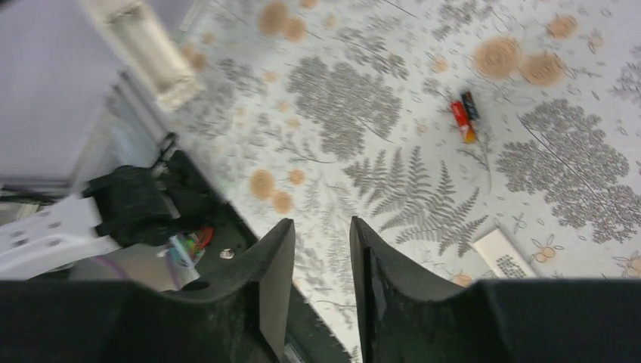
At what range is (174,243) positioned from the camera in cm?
51.4

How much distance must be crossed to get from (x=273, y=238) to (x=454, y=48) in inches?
12.02

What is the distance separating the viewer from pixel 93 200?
351 millimetres

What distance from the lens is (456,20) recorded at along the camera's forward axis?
0.329m

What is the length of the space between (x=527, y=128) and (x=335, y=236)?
225mm

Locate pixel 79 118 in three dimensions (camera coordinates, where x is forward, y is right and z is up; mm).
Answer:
(595, -449, 123)

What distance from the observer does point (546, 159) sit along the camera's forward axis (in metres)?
0.293

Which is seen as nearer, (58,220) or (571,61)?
(571,61)

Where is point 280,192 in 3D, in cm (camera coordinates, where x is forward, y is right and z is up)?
(42.3, -5.5, -0.9)

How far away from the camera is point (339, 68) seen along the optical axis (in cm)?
38.8

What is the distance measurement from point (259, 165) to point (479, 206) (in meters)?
0.272

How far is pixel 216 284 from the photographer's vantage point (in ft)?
0.245

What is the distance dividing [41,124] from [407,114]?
2.010 feet

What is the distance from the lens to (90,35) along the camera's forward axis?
0.508 meters

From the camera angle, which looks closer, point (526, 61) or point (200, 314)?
point (200, 314)

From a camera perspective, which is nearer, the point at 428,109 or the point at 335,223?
the point at 428,109

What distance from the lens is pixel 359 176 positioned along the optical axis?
0.375m

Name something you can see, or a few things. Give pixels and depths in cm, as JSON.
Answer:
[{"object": "batteries", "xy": [465, 117], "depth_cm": 31.6}]
